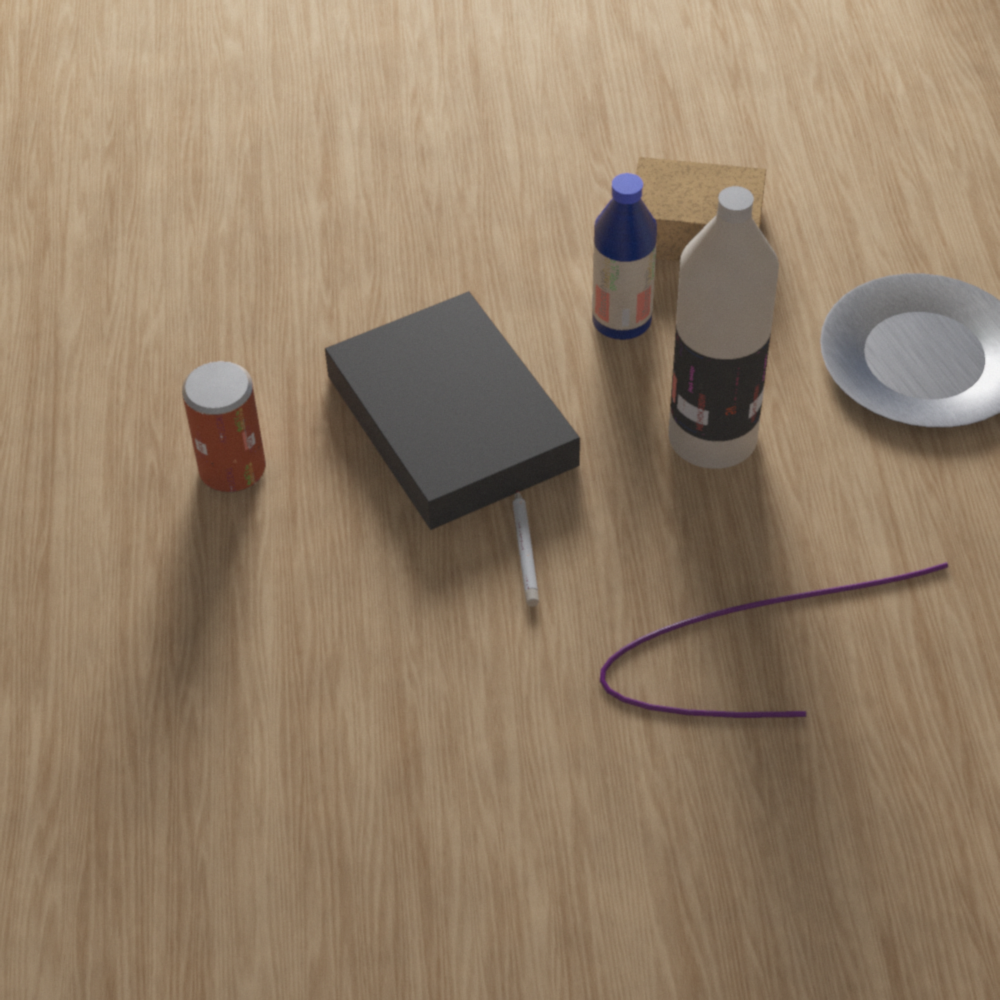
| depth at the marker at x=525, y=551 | 1.87 meters |
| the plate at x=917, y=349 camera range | 2.03 meters |
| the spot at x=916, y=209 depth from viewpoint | 2.17 meters |
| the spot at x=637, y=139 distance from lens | 2.25 meters |
